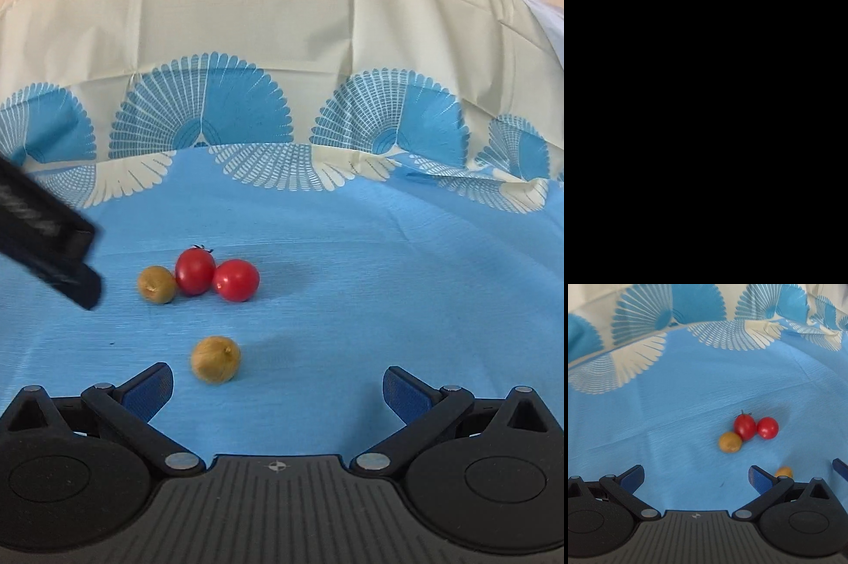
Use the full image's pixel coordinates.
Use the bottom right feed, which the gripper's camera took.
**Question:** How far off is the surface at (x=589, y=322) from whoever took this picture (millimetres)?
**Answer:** Roughly 216mm.

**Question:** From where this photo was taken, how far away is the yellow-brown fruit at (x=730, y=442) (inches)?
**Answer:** The camera is 7.6in from the yellow-brown fruit at (x=730, y=442).

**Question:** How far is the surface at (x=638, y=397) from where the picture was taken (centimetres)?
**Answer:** It's about 24.3cm away.

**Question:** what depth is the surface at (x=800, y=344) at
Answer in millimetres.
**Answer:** That's 318mm.

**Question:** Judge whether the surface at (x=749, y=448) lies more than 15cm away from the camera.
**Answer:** Yes.

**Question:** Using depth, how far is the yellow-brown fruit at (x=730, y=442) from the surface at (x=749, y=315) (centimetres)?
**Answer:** I get 35.7cm.

